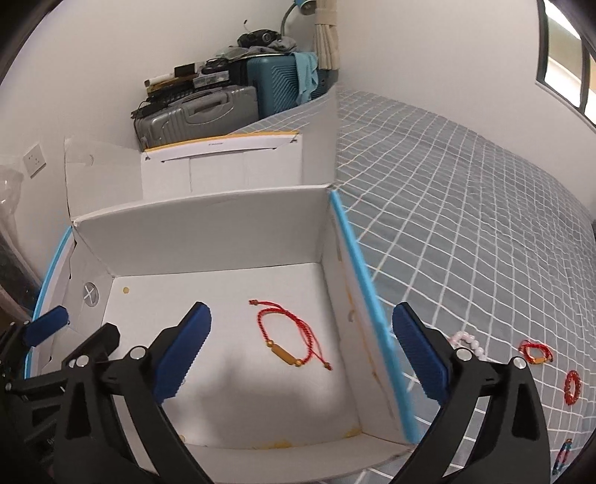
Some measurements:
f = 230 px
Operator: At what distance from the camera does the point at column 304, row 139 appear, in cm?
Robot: 41.3 centimeters
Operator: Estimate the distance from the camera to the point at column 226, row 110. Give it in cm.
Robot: 67.9 centimeters
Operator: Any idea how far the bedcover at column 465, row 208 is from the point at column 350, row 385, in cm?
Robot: 46.7 centimeters
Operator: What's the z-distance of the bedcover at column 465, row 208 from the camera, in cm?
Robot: 43.9 centimeters
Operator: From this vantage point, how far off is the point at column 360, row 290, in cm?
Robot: 15.9 centimeters
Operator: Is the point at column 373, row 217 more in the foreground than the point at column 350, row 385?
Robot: No
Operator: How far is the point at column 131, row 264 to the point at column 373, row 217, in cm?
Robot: 39.9 centimeters
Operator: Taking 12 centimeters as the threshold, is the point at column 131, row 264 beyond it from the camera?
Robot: Yes
